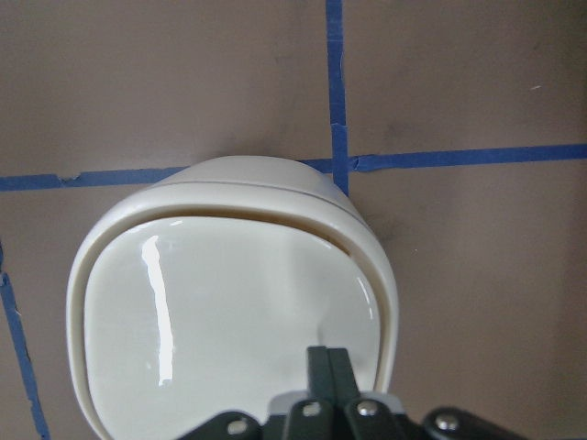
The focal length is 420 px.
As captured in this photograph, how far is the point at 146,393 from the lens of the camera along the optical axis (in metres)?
0.166

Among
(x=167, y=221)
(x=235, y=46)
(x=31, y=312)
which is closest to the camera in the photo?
(x=167, y=221)

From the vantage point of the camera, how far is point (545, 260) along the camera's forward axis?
29.8cm

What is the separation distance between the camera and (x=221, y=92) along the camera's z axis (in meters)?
0.266

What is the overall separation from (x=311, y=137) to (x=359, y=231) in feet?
0.437

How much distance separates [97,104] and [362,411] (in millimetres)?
246

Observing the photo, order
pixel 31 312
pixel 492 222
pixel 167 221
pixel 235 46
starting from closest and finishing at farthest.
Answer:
1. pixel 167 221
2. pixel 235 46
3. pixel 492 222
4. pixel 31 312

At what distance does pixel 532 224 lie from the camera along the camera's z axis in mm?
290

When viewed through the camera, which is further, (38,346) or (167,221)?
(38,346)

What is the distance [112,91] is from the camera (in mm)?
266

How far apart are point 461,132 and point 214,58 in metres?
0.163

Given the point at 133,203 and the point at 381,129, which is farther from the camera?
the point at 381,129

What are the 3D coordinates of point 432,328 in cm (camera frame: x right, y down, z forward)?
(9.9, 8.2, 31.3)

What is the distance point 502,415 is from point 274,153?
0.896 feet

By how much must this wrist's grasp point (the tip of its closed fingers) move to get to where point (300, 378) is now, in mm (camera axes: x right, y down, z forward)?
(-10, 2, 3)

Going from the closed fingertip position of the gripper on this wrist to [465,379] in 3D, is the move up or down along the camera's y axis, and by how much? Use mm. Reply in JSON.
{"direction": "down", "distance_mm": 65}

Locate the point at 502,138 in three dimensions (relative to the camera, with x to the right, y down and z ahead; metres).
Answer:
(0.132, -0.051, 0.274)

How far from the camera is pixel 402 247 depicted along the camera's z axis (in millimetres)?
295

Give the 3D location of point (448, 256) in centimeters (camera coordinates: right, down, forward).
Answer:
(10.4, 2.7, 29.7)

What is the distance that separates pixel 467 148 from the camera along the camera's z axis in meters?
0.276

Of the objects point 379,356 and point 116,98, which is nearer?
point 379,356

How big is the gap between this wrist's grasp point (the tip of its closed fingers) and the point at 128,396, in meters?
0.079

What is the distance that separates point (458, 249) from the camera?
0.296 m

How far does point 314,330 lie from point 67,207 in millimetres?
213

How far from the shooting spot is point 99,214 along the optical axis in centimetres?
28.8

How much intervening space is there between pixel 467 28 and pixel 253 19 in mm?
129

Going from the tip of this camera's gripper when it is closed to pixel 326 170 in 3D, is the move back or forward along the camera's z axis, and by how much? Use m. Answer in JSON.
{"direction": "forward", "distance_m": 0.120}
